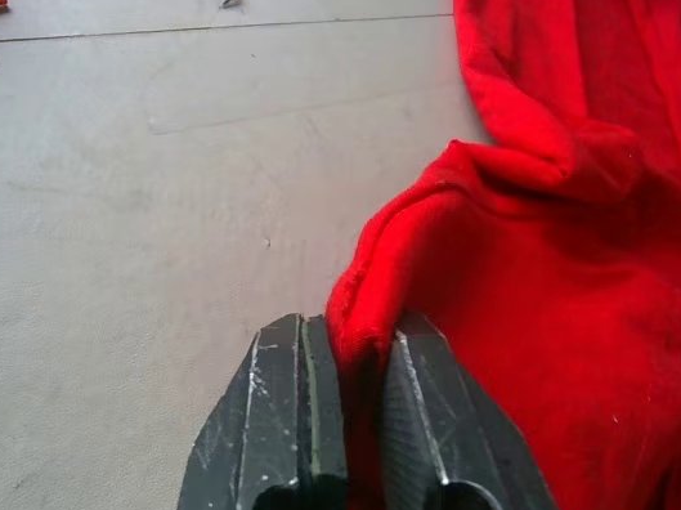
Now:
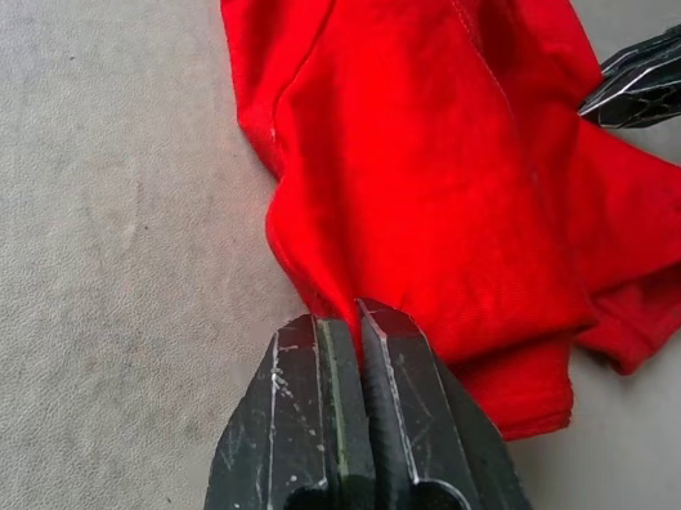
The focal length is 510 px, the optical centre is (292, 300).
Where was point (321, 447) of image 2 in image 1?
on the gripper
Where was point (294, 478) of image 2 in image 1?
on the gripper
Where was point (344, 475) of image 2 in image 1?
on the gripper
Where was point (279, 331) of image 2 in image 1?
on the gripper
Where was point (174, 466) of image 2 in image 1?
out of view
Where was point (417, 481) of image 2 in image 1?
on the gripper
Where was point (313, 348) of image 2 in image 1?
on the gripper
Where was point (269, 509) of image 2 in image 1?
on the gripper
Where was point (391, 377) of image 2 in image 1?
on the gripper
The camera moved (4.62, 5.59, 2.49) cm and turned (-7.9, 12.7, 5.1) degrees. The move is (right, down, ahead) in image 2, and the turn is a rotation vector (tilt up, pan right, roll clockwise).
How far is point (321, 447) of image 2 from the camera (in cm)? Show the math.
Match in image 1: it moves with the camera, so can't triangulate
Estimated depth ~ 6.1 cm
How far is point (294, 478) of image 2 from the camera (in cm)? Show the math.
Match in image 1: it moves with the camera, so can't triangulate
Estimated depth ~ 5.8 cm
